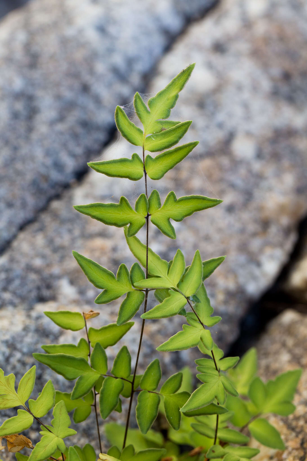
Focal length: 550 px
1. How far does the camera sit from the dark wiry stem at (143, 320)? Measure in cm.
24.1cm
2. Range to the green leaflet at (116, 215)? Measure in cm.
23.7cm
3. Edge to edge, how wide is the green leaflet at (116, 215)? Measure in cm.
1.2cm
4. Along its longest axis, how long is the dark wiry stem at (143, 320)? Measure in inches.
5.5in
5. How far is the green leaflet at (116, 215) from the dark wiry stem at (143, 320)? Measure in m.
0.047m
